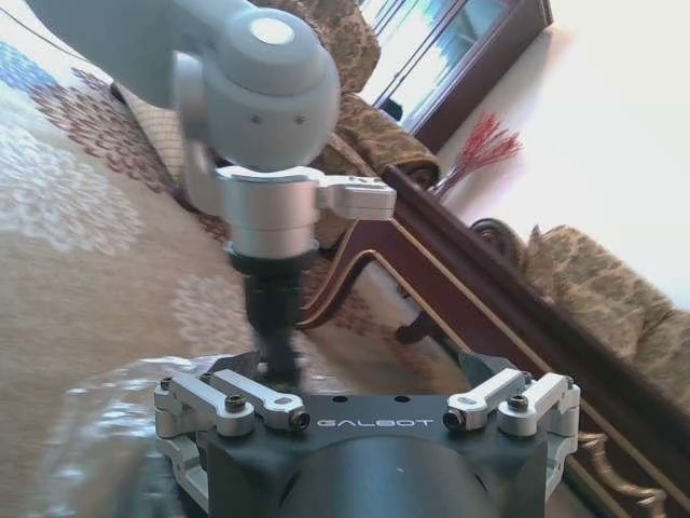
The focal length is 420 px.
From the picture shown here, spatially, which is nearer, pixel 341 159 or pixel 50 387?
pixel 50 387

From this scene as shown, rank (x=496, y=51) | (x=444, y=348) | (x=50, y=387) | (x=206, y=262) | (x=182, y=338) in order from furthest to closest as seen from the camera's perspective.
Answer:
1. (x=496, y=51)
2. (x=444, y=348)
3. (x=206, y=262)
4. (x=182, y=338)
5. (x=50, y=387)

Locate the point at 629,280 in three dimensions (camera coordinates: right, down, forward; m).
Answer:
(1.560, 0.098, 2.261)

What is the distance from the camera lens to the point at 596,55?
2842 mm

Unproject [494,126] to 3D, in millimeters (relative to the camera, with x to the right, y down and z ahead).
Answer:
(1065, -934, 2908)

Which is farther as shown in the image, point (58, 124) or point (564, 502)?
point (564, 502)

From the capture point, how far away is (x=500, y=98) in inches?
123.95

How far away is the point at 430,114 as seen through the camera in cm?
300.3

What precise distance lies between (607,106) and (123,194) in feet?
9.75

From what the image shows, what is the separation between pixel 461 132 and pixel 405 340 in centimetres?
213.4

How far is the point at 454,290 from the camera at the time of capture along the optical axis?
37.59 inches

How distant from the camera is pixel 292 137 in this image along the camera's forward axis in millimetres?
258

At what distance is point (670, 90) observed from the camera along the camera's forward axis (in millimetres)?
2576

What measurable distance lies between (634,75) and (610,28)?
40.0 centimetres

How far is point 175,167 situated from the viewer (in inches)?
49.26

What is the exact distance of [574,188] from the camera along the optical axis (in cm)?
276.3

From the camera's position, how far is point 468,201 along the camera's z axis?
312.7 centimetres

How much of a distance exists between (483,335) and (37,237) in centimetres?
88.4

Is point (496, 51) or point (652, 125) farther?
point (496, 51)

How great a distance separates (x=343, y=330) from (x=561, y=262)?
1627 mm

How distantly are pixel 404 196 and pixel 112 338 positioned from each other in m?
0.71

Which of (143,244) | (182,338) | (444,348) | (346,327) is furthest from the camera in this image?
(444,348)

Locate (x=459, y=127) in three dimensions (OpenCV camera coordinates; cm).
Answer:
(92.9, -104.2, 327.3)
